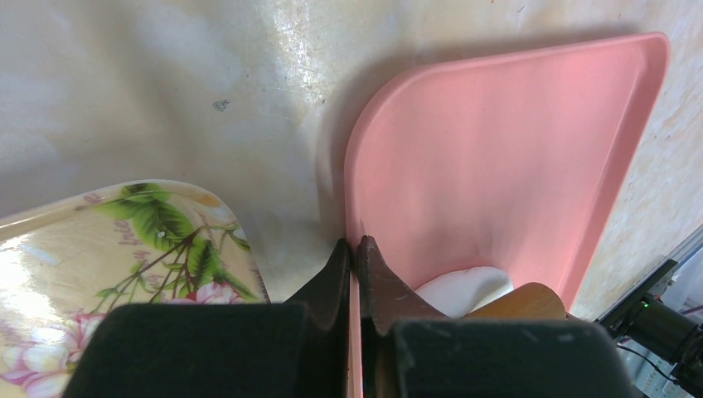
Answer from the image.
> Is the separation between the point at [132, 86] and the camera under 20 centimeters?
Yes
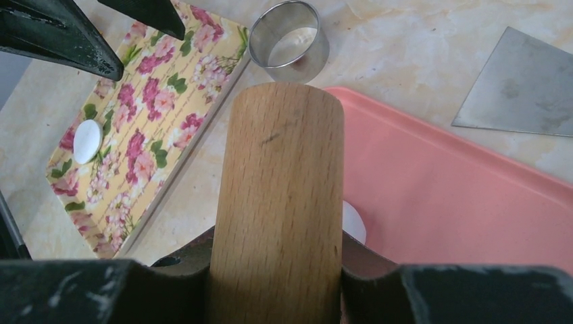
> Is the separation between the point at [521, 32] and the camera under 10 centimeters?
No
